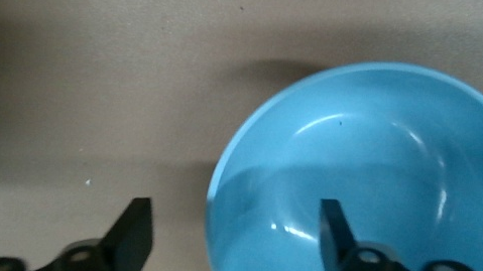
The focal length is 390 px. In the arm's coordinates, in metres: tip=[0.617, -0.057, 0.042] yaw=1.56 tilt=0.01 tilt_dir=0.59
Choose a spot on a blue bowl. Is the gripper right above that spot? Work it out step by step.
Blue bowl: at (432, 173)
Spot straight below the gripper: (236, 216)
Offset right in the image ≈ 0.095 m
Offset up in the image ≈ 0.012 m
Image right, in the arm's axes = (cos(yaw), sin(yaw)) = (cos(1.56), sin(1.56)) = (0.011, 1.000)
Image up, in the arm's axes = (-sin(yaw), cos(yaw)) = (-1.000, 0.011)
Move = offset right × image right + offset up × image up = 0.095 × (0.011, 1.000) + 0.012 × (-1.000, 0.011) = (-0.011, 0.095) m
Goal = tip + move = (0.617, -0.057) + (-0.011, 0.095) = (0.606, 0.038) m
Distance to move = √((-0.011)² + 0.095²) = 0.096 m
Lined up (within 0.02 m)? 0.096 ≥ 0.02, so no
